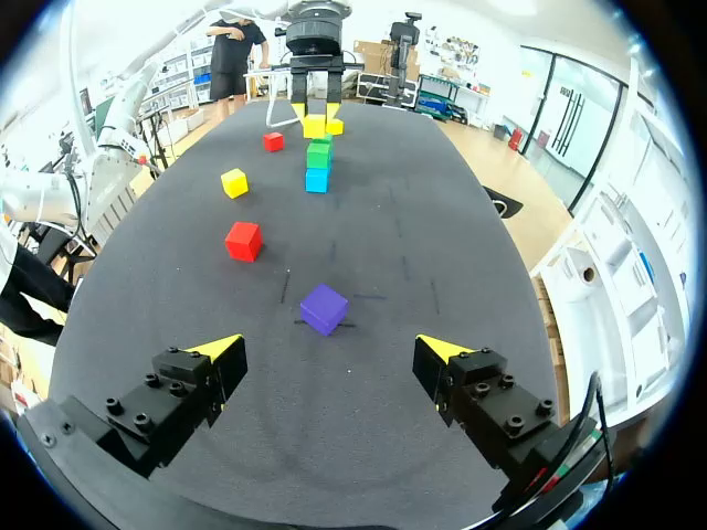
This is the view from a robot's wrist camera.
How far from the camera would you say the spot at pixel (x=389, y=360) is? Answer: 19 cm.
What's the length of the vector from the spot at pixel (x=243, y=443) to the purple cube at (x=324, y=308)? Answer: 14 cm.
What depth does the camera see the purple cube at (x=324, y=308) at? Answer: 19 cm.
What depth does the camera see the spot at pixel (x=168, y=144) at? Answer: 217 cm.
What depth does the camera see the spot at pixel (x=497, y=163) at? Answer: 234 cm.
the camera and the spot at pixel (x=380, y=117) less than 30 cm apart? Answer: No.
